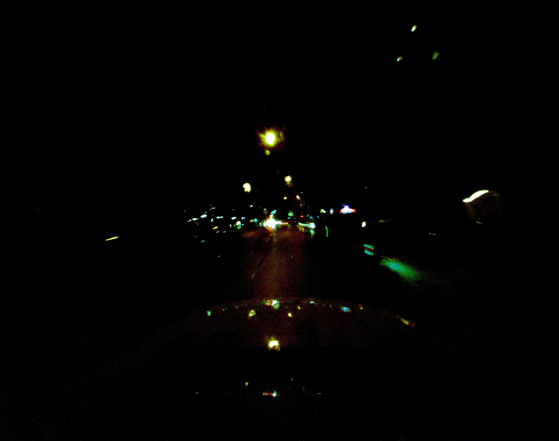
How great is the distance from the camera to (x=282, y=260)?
25.7ft

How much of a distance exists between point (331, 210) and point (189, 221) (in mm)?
25044

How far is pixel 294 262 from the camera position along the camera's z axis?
7.39 metres

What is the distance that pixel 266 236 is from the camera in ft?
63.5

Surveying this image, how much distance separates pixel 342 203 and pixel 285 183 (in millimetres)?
17196

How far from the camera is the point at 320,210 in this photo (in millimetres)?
42211

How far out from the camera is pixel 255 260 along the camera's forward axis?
7.97 m

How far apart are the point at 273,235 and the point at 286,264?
43.8ft

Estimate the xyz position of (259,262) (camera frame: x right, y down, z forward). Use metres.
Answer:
(-0.83, 1.51, 7.43)

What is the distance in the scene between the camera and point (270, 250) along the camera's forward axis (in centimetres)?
1074

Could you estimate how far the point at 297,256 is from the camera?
854cm

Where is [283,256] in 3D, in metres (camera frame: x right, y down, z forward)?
(0.00, 1.54, 8.84)

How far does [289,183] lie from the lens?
40.9m

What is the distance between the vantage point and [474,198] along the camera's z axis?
13704 millimetres

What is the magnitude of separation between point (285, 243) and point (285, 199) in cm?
4176

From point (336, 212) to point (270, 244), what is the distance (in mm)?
22269

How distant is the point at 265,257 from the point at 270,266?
1.47 m

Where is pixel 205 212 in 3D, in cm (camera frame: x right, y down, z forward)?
(-2257, -193, 6031)
